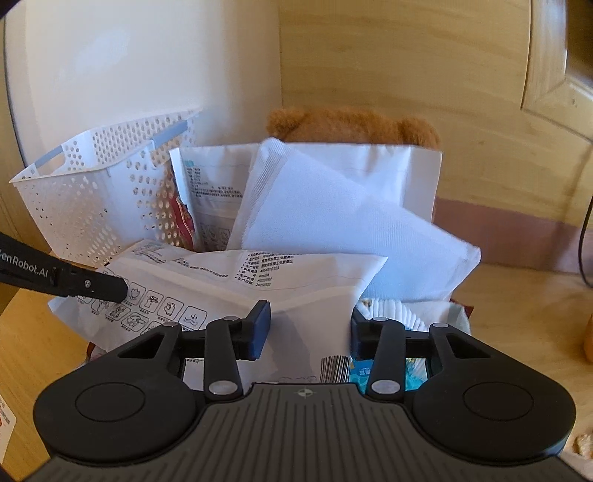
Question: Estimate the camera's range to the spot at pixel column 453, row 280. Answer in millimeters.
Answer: The spot at pixel column 453, row 280 sits about 194 mm away.

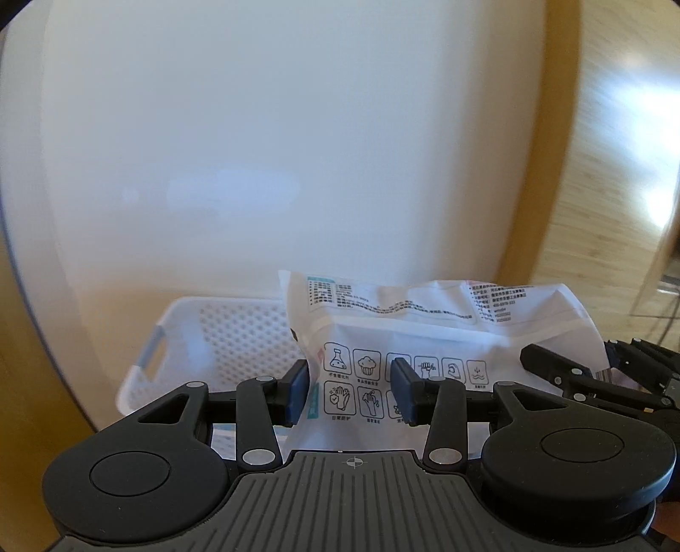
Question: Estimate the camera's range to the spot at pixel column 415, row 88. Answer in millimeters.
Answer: The spot at pixel column 415, row 88 sits about 292 mm away.

